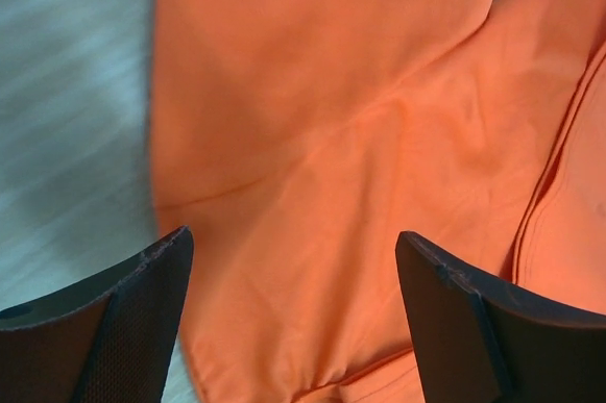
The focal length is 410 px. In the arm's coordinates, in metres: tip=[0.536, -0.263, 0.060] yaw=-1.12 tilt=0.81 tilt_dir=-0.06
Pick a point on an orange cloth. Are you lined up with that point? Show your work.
Orange cloth: at (350, 97)
Spot straight below the gripper: (259, 212)
Gap right in the image ≈ 0.045 m
Gap up in the image ≈ 0.050 m
Image right, in the arm's axes = (cos(yaw), sin(yaw)) = (cos(-1.12), sin(-1.12)) = (0.436, -0.900)
Image up, in the arm's axes = (-sin(yaw), cos(yaw)) = (0.900, 0.436)
Move = gap right * image right + gap up * image up = 0.045 * (0.436, -0.900) + 0.050 * (0.900, 0.436) = (0.065, -0.019) m
New position = tip + move = (0.536, -0.263) + (0.065, -0.019) = (0.601, -0.282) m
Distance to move = sqrt(0.065^2 + (-0.019)^2) = 0.068 m
Lined up (within 0.02 m)? 0.068 >= 0.02, so no
